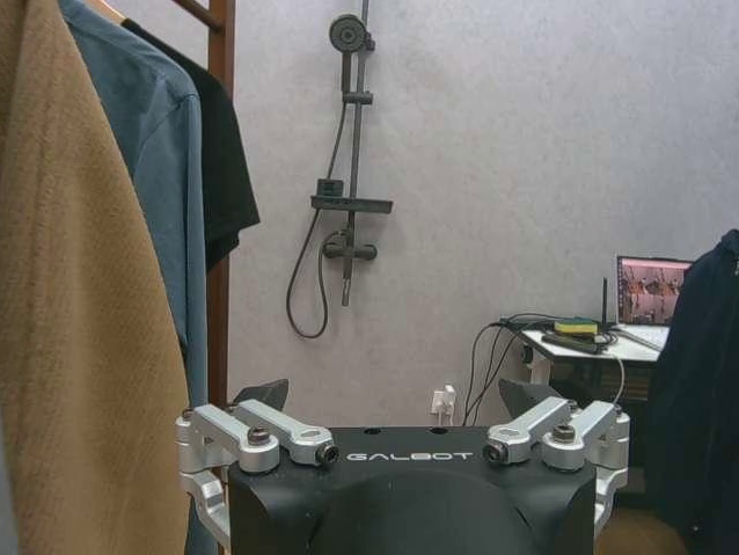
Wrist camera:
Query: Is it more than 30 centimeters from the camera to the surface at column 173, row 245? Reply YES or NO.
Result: YES
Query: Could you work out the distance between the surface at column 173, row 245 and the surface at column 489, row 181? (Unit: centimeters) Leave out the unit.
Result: 138.9
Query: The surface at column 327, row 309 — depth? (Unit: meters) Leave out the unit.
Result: 1.712
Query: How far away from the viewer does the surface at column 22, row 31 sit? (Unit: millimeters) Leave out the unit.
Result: 304
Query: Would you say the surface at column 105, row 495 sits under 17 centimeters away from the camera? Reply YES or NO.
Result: NO
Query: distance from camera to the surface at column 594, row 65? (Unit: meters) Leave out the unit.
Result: 1.630
